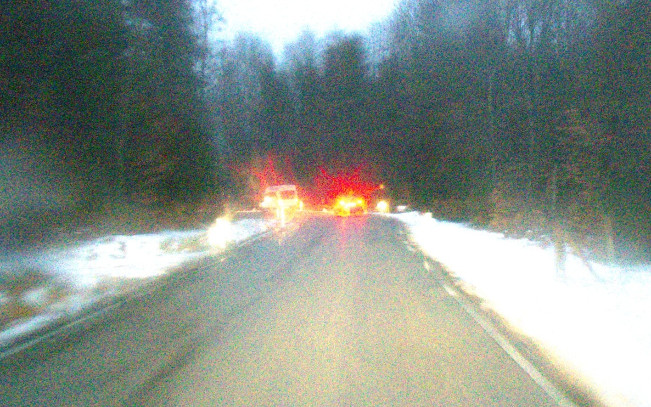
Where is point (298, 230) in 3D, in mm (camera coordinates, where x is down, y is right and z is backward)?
(1380, -1446, -39952)

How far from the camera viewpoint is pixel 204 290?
13.2m

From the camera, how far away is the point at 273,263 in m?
17.9

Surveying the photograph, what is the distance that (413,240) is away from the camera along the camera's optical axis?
26.6 meters

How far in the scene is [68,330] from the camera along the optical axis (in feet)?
30.2

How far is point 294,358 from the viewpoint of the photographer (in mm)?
6975

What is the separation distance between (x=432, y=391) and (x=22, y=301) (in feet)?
29.0

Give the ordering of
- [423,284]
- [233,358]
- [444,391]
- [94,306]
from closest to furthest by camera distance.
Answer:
[444,391], [233,358], [94,306], [423,284]

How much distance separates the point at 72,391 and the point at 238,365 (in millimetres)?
1394

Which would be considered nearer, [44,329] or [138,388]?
[138,388]

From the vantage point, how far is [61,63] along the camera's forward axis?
3179 cm

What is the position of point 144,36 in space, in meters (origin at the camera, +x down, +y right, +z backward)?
(-5.70, -6.46, -26.86)

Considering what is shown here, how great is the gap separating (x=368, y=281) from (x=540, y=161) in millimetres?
21433

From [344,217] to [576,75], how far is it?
27.9m

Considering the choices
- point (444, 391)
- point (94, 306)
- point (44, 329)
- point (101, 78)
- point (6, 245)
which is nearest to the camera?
point (444, 391)

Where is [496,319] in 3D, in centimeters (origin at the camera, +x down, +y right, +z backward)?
(146, 226, -967)

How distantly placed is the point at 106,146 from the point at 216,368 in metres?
26.2

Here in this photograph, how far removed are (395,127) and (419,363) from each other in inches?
2327

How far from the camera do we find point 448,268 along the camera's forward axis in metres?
16.9

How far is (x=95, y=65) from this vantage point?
31003 millimetres

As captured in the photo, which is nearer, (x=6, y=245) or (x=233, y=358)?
(x=233, y=358)

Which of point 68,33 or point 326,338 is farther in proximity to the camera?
point 68,33

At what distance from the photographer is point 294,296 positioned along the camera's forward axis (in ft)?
37.8
